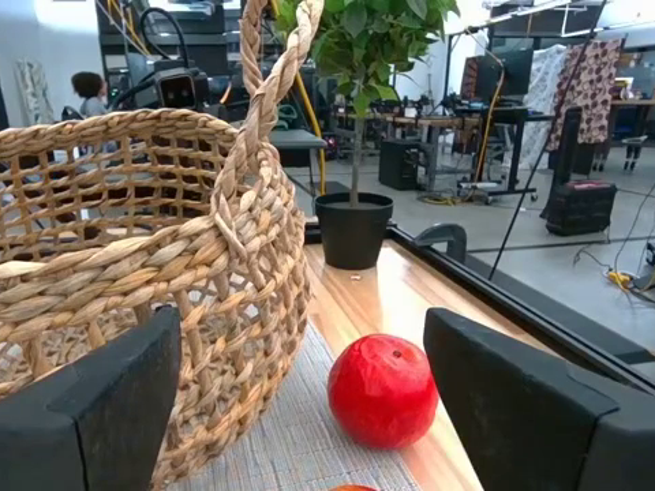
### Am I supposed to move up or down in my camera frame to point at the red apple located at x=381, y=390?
down

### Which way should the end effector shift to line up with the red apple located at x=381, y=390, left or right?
right

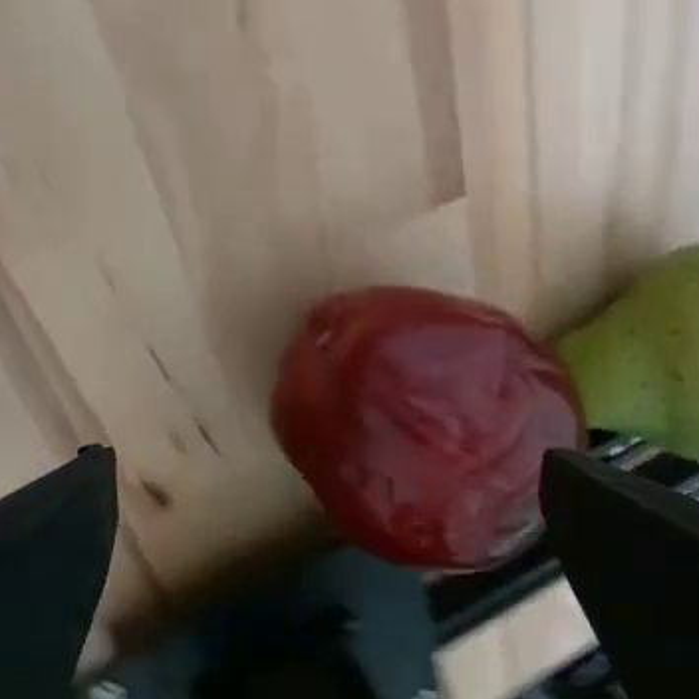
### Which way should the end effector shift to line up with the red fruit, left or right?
right

